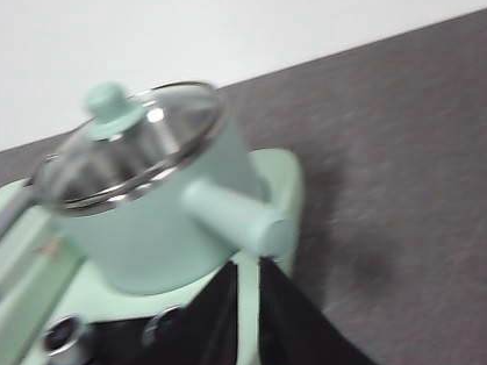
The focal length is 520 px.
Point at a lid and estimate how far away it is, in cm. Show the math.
Location: (142, 135)
Endpoints: (39, 198), (199, 82)
Span in pixels = √((199 - 39)² + (198 - 82)²) = 198 px
Physical span ≈ 14.3 cm
Depth = focal length × physical span / span in pixels = 520 × 14.3 / 198 = 37.6 cm
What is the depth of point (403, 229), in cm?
41.2
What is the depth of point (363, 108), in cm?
59.2
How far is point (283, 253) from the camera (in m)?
0.291
